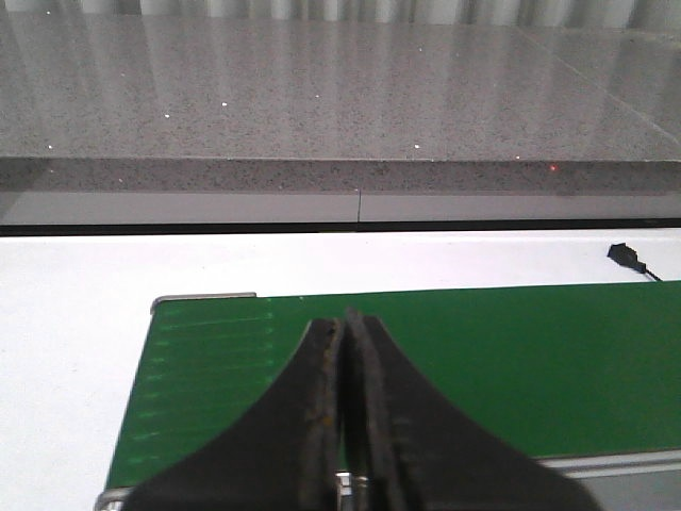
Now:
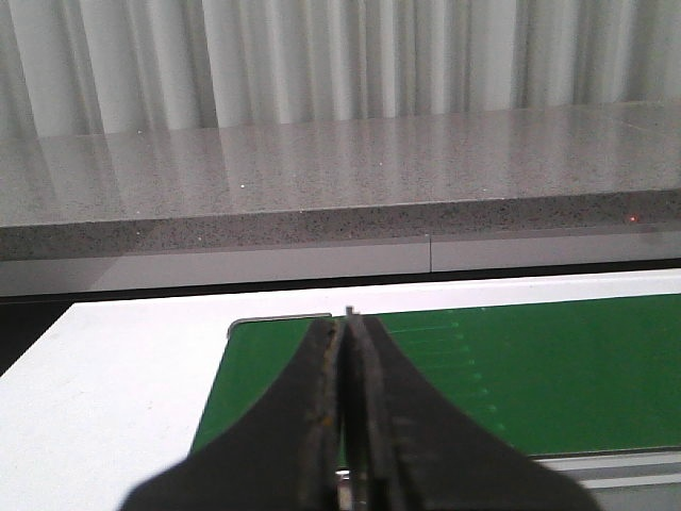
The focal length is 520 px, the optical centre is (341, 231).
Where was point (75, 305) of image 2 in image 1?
out of view
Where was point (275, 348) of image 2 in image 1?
[198, 333]
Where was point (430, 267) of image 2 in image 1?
[358, 217]
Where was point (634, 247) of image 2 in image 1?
[546, 209]
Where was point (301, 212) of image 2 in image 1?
[230, 160]
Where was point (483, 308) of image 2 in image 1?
[400, 292]
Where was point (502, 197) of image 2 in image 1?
[432, 158]
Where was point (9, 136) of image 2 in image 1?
out of view
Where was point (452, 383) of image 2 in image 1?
hidden
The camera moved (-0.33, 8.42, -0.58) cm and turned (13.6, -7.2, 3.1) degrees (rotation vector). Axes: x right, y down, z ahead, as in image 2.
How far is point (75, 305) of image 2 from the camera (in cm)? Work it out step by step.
Same point in image 1: out of view, so can't triangulate
Depth by eye: about 60.3 cm
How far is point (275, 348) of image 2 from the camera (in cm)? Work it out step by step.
Same point in image 1: (198, 333)
Lens distortion: small
Corrected for the turn = (198, 333) rotated by (-13.6, 7.2, -3.1) degrees = (267, 472)
Parallax in y = 472 - 348 = 124 px
Pixels from centre = 472 - 231 = 241 px
Depth = (focal length * move down - pixels from centre * move ahead) / parallax = (520 * 8.42 - 241 * (-0.58)) / 124 = (4378.4 - (-139.78)) / 124 = 4518.18 / 124 = 36.4 cm
